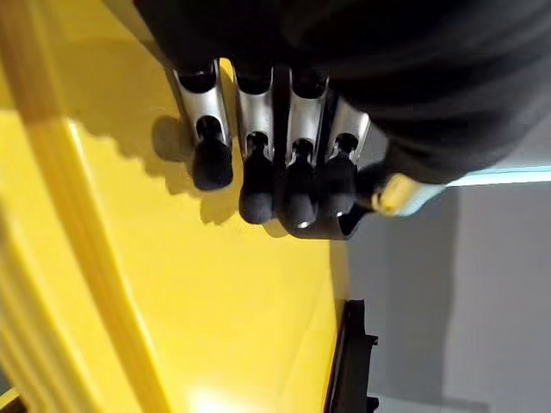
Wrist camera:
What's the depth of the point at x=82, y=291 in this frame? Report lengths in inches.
3.3 inches

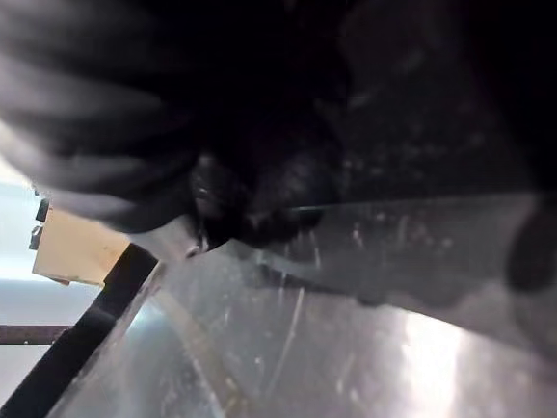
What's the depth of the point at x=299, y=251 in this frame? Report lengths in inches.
3.9 inches

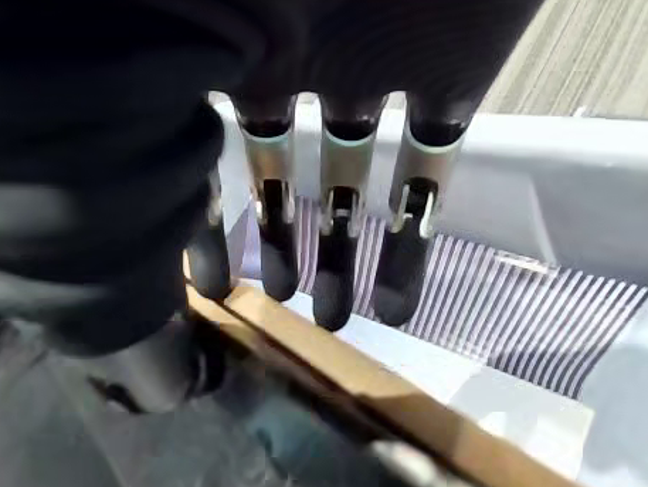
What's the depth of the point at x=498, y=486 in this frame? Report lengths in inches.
3.7 inches

